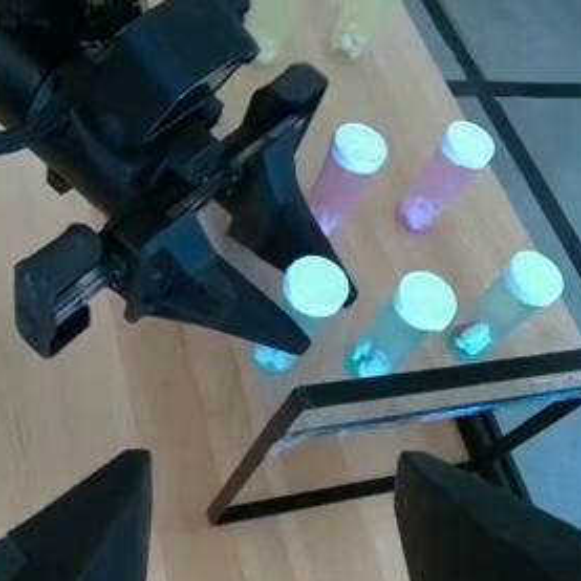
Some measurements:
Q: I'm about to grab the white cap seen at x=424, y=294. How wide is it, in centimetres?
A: 2.7 centimetres
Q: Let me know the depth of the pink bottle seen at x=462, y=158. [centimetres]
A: 34.7 centimetres
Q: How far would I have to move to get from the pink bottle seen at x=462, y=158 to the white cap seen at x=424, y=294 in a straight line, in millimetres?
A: 102 millimetres
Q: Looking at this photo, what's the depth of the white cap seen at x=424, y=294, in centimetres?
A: 29.1 centimetres
